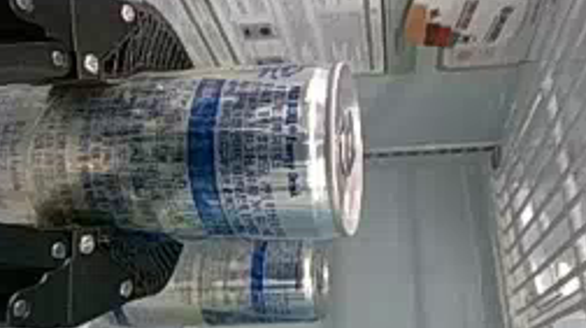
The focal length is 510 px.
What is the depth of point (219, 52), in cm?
33.6
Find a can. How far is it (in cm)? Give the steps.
Location: (191, 154)
Edges: (145, 75), (145, 229)
Apparent span = 229 − 75 = 154 px
True span ≈ 4.6 cm
Depth = focal length × true span ÷ apparent span = 510 × 4.6 ÷ 154 = 15.2 cm
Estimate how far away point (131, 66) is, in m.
0.159
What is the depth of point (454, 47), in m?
0.329
